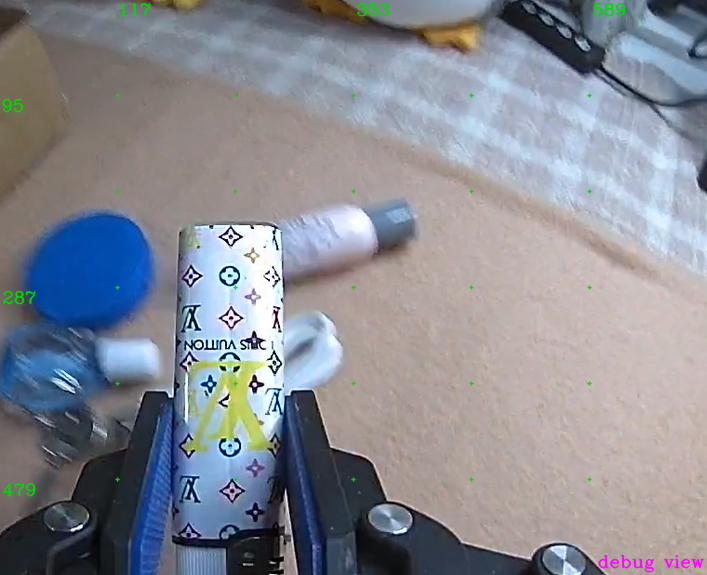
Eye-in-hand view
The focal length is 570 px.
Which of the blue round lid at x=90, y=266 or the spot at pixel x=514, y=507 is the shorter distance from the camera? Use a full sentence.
The nearer to the camera, of the blue round lid at x=90, y=266 and the spot at pixel x=514, y=507, is the spot at pixel x=514, y=507.
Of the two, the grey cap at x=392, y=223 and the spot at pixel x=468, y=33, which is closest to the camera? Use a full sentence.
Looking at the grey cap at x=392, y=223 and the spot at pixel x=468, y=33, what sits nearer the lens is the grey cap at x=392, y=223.
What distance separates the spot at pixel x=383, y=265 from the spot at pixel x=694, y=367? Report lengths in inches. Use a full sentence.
A string stretched from the spot at pixel x=383, y=265 to the spot at pixel x=694, y=367 would measure 5.1 in.
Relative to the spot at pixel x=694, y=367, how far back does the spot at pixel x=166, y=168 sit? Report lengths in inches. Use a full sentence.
The additional distance from the camera to the spot at pixel x=166, y=168, beyond the spot at pixel x=694, y=367, is 1.7 in.
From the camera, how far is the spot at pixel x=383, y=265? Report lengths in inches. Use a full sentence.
The spot at pixel x=383, y=265 sits 8.3 in from the camera.
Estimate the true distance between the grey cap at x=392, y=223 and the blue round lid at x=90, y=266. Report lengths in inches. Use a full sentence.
Going straight from the grey cap at x=392, y=223 to the blue round lid at x=90, y=266 covers 4.3 in.
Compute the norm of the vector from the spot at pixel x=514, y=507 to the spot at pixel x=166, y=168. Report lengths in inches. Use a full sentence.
The spot at pixel x=166, y=168 lies at a distance from the spot at pixel x=514, y=507 of about 7.5 in.
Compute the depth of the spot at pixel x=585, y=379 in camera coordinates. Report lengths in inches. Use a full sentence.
The spot at pixel x=585, y=379 has a depth from the camera of 7.5 in.
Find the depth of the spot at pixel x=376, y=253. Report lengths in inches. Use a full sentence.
The distance from the camera to the spot at pixel x=376, y=253 is 8.4 in.
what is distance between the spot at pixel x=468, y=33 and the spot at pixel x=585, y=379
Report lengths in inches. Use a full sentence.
A string stretched from the spot at pixel x=468, y=33 to the spot at pixel x=585, y=379 would measure 7.6 in.
